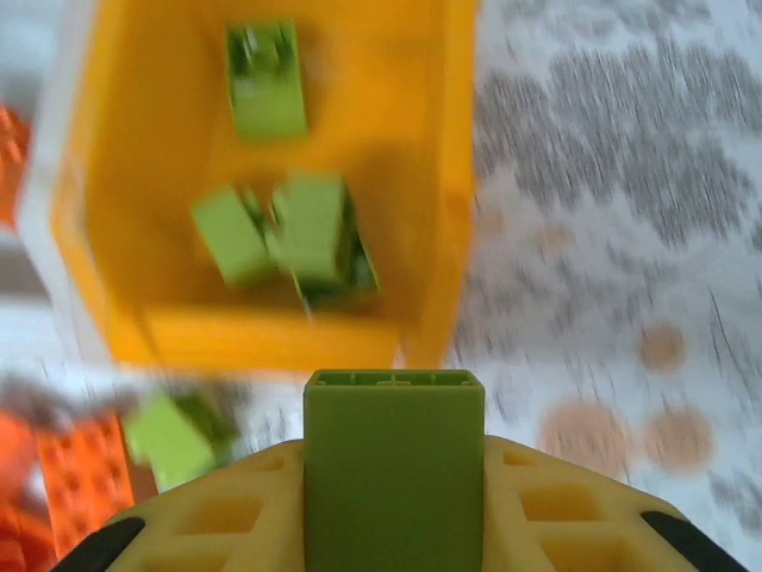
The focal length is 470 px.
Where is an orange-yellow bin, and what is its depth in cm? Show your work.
Position in the image: (453, 179)
Edges: (24, 188), (473, 188)
Apparent size = 473 - 24 = 449 px
Real size ~ 13.1 cm
Distance = focal length * real size / apparent size = 470 * 13.1 / 449 = 13.7 cm
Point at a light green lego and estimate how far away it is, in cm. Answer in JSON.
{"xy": [393, 478], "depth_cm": 7.6}
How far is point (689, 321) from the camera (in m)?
0.205
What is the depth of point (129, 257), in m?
0.155
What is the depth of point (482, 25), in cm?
23.4
